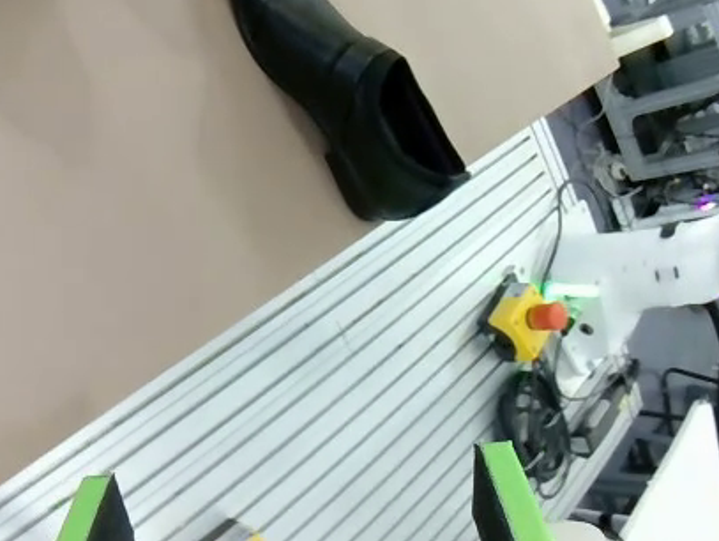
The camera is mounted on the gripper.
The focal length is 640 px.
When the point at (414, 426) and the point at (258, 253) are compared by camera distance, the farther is the point at (414, 426).
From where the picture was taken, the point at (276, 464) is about 64 cm away.
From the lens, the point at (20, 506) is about 47 cm away.
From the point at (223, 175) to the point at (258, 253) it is 7 cm.
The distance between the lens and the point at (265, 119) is 50 cm.
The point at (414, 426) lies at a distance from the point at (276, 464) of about 20 cm.
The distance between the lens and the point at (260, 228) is 49 cm.
